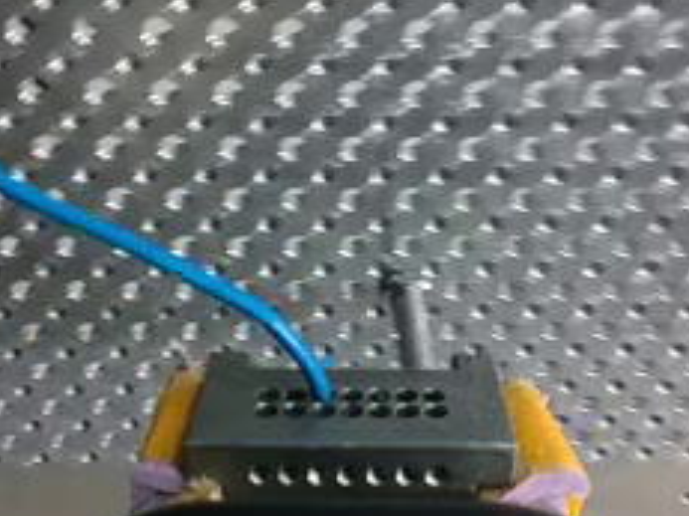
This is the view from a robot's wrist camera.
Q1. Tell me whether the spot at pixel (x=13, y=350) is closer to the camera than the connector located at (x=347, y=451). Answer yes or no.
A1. no

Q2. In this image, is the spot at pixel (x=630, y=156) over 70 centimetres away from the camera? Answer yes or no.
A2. no

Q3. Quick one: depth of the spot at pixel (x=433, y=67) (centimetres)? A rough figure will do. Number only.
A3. 28

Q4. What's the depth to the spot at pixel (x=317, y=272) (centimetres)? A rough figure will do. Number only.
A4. 33

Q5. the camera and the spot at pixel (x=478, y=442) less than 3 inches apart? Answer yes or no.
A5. no

